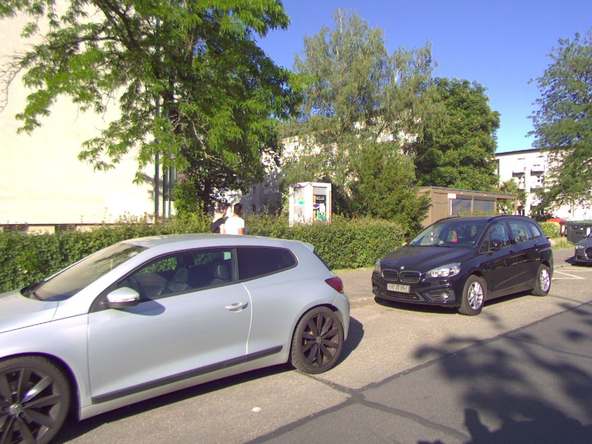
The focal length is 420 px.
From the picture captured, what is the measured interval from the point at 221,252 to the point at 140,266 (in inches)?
29.5

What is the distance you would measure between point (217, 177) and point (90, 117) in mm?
30307

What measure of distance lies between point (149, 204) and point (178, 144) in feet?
23.3

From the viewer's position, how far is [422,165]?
3741 centimetres

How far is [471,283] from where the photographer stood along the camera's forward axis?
6951mm

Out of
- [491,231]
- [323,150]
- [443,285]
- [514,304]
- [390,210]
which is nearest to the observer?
[443,285]

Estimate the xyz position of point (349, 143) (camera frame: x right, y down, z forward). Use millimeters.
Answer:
(4007, -5720, 31543)

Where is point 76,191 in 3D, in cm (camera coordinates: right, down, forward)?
(-872, -117, 1646)

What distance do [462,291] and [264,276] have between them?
407 cm

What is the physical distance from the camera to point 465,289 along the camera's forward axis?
6.83 m

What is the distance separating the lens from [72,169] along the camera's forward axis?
16.4 meters

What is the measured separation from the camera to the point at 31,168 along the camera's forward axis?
15.5m

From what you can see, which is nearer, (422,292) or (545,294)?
(422,292)

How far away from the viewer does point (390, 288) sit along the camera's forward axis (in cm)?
699

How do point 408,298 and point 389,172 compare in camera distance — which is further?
point 389,172

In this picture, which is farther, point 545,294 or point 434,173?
point 434,173

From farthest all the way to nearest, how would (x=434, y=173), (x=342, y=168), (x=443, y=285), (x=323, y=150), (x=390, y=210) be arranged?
(x=434, y=173)
(x=323, y=150)
(x=342, y=168)
(x=390, y=210)
(x=443, y=285)

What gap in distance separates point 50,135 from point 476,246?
51.1 ft

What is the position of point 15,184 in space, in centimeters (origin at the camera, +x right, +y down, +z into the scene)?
(-1026, -131, 1517)

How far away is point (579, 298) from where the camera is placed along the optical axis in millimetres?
8089

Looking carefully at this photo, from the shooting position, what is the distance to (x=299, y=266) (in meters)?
4.42

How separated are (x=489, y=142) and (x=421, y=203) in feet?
55.8

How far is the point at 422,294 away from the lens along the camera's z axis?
6.73m
